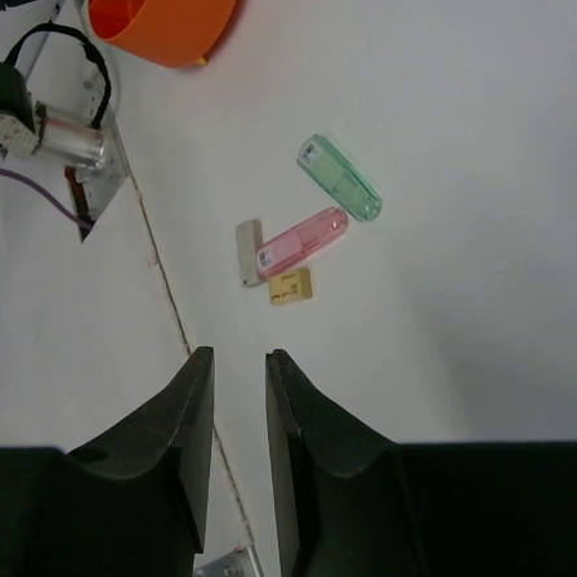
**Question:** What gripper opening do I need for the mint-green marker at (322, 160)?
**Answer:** 2.4 cm.

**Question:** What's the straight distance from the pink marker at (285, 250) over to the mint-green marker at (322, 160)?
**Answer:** 7.3 cm.

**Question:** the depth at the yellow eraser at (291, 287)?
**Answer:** 38.6 cm.

